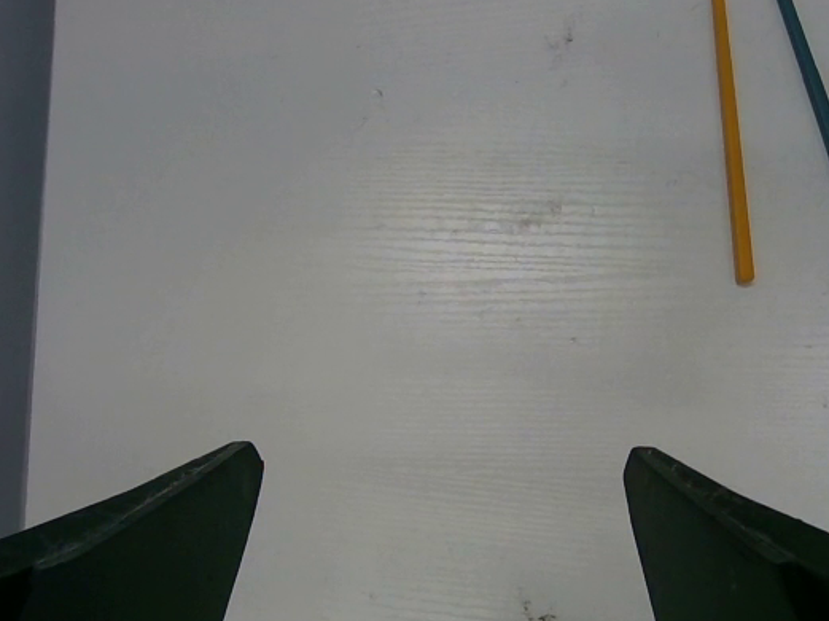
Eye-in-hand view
<question>Find: distance between gripper tips and the yellow chopstick. Give it in cm.</question>
<answer>It measures 23.5 centimetres.</answer>
